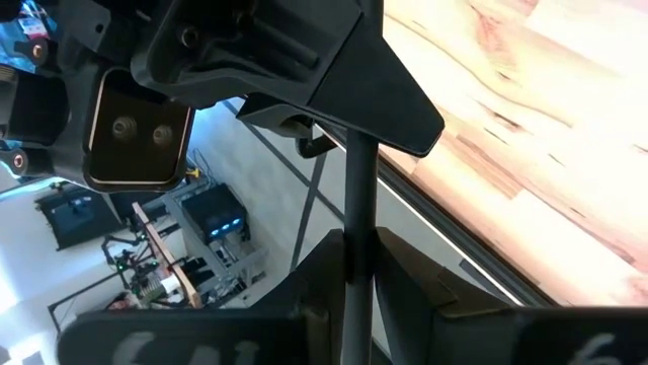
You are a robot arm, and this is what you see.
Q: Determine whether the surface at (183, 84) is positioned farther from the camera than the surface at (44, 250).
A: No
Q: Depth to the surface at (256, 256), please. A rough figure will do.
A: 3414 millimetres
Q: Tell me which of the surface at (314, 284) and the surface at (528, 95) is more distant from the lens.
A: The surface at (528, 95)
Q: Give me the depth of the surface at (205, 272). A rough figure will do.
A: 3271 millimetres
